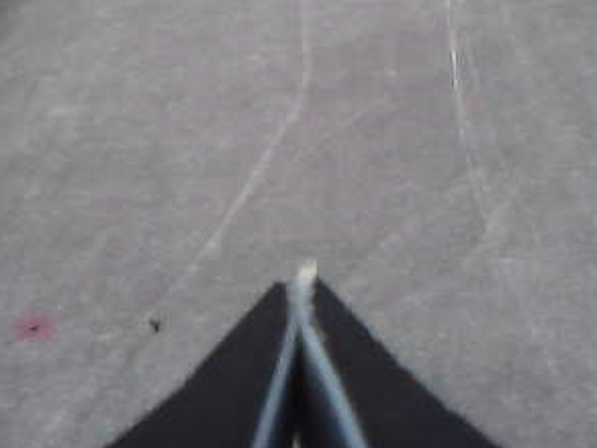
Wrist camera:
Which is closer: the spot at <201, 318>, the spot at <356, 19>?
the spot at <201, 318>
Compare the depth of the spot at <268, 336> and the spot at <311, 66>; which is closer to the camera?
the spot at <268, 336>
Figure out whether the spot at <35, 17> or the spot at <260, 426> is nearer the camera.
the spot at <260, 426>
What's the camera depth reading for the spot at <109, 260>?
12.5 inches
